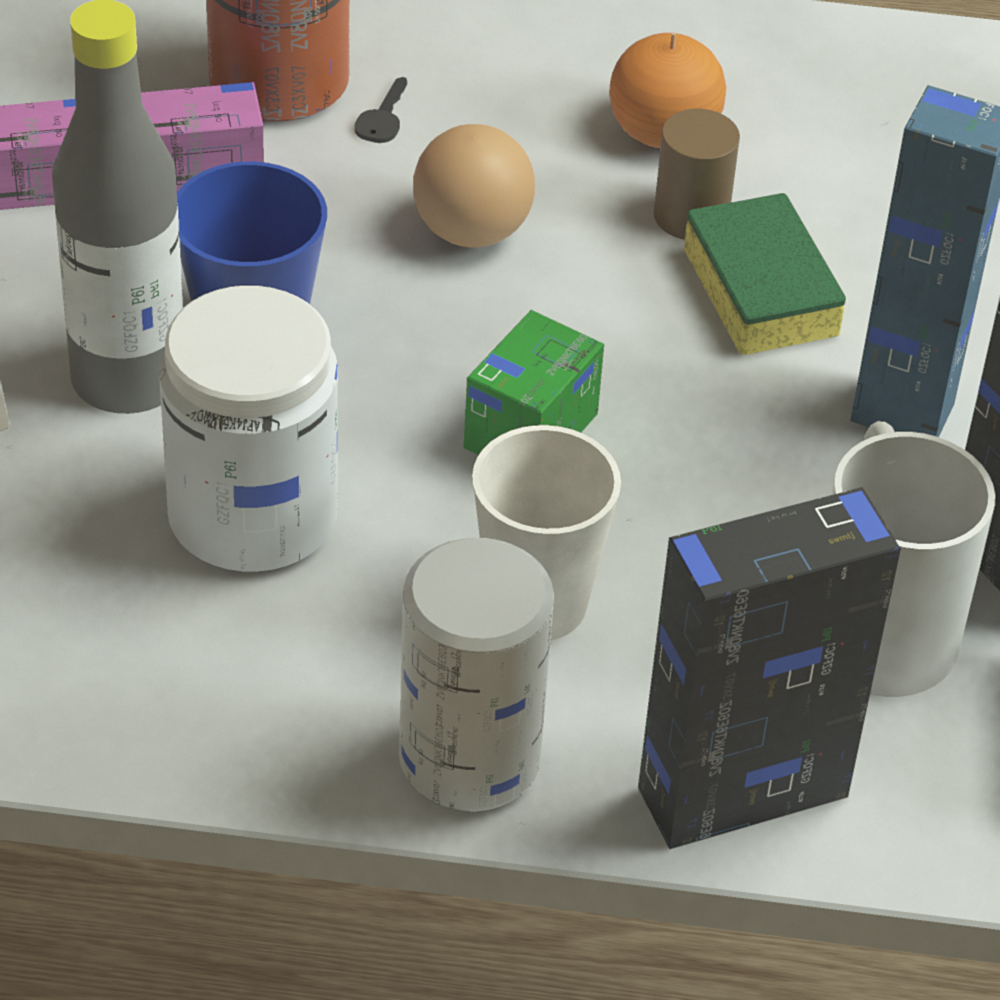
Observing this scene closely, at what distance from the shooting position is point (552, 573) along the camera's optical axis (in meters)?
1.38

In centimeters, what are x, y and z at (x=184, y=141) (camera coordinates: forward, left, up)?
(160.5, 17.2, 19.6)

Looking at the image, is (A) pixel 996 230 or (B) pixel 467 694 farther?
(A) pixel 996 230

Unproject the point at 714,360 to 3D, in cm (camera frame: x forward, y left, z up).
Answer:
(155.9, -11.4, 7.4)

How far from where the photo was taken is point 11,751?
136.2 cm

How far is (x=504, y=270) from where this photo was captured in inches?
62.98

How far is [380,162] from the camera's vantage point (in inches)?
65.22

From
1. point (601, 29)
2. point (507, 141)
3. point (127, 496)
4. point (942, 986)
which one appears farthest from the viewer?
point (942, 986)

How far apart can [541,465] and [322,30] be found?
1.162 ft

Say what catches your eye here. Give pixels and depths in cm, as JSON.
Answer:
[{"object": "box", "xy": [533, 382], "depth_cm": 146.7}, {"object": "bottle", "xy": [115, 220], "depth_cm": 141.7}]

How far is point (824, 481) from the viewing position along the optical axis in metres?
1.50

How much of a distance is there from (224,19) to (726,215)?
0.985 ft

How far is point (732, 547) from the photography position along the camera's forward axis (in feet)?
4.04

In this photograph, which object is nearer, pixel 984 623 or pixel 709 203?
pixel 984 623

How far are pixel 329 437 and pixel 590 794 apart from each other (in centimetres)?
21.2

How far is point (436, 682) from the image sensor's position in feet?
4.21

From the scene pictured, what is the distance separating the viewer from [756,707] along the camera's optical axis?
1.28 m

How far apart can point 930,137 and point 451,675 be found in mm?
350
